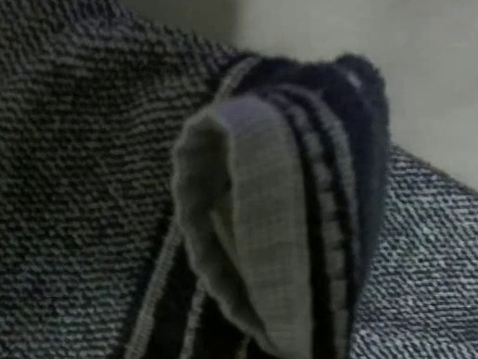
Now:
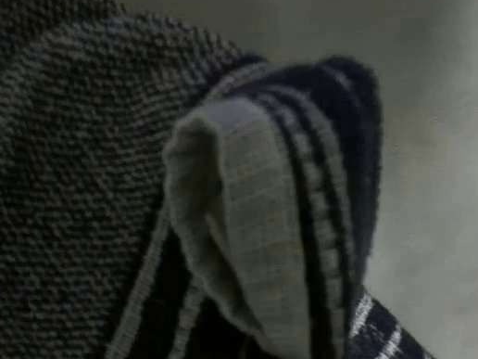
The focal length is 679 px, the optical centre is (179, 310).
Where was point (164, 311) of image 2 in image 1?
moved
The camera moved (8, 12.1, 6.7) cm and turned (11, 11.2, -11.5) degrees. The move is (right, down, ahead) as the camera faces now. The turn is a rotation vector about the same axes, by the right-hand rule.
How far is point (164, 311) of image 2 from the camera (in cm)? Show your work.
Match in image 1: it moved, so can't triangulate
Depth ≈ 17.8 cm
